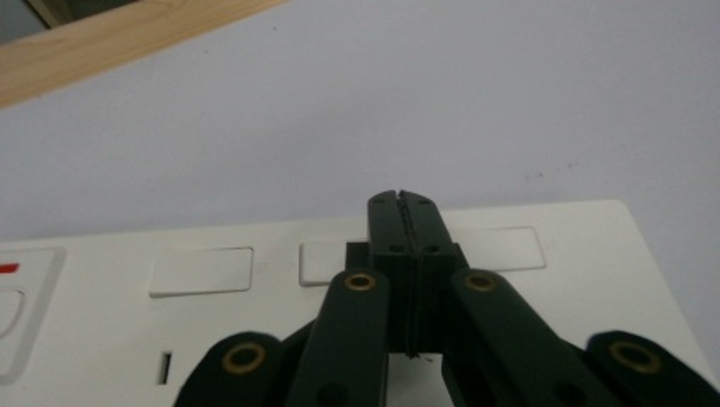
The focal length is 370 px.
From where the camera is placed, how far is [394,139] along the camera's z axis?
168 mm

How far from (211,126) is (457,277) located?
0.477 ft

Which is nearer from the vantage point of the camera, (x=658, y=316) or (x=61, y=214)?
(x=658, y=316)

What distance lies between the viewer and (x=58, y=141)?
0.172m

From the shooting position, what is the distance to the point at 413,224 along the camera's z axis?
0.087 metres

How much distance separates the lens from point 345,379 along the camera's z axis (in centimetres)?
5.0

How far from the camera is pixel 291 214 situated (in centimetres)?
14.9

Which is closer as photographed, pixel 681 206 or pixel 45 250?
pixel 45 250

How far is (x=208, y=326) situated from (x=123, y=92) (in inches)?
5.83

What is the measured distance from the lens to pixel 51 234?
147 millimetres

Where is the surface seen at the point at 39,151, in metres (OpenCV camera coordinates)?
(-0.148, -0.024, 0.169)

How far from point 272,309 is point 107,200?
0.101 meters

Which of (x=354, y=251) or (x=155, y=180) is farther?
(x=155, y=180)

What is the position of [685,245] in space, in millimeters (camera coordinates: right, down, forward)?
(124, 16, 139)

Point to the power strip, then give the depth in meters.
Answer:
(596, 255), 0.112 meters

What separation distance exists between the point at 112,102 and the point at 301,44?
10.1 cm

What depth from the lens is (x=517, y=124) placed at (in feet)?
0.562

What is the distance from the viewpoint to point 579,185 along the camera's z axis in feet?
0.505
